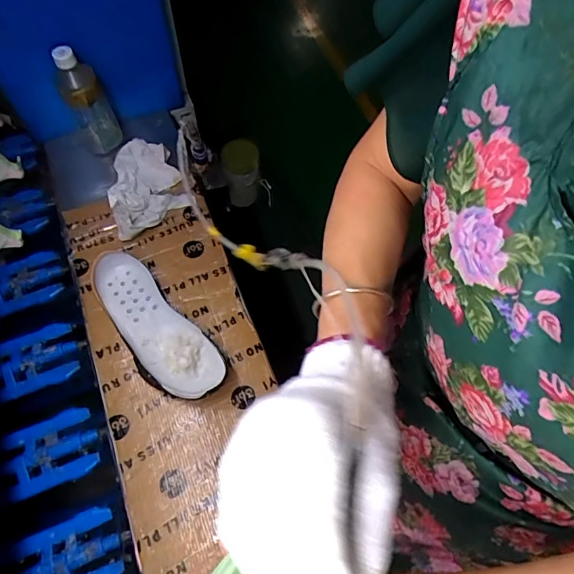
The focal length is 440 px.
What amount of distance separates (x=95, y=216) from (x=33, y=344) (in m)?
0.220

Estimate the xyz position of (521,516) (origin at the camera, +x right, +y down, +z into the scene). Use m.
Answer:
(0.183, 0.179, 0.342)

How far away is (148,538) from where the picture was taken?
53.2cm

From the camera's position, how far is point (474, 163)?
20.7 centimetres

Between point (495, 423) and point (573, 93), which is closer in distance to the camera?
point (573, 93)

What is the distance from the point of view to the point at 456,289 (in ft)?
0.779

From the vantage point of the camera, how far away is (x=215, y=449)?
0.587m

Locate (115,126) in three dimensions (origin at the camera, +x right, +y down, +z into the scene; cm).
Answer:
(-30.6, -28.5, 78.2)

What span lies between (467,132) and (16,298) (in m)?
0.700

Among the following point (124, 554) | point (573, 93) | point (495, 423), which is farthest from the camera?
point (124, 554)

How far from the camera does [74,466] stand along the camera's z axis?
23.37 inches

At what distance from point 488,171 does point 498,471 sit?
24.2cm

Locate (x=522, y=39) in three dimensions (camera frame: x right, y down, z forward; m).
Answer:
(0.095, -0.099, 0.176)

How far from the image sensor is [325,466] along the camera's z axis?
0.194 m

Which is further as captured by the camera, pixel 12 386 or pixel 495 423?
pixel 12 386

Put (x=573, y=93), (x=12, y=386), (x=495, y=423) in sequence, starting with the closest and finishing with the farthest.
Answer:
1. (x=573, y=93)
2. (x=495, y=423)
3. (x=12, y=386)

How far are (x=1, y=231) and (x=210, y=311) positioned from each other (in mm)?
338

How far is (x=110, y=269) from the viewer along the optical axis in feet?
2.133

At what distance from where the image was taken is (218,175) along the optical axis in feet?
2.650

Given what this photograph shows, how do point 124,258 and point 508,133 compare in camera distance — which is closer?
point 508,133

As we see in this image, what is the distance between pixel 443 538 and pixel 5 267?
0.721 m

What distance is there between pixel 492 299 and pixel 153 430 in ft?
1.653

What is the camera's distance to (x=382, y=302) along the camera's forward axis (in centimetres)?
31.4
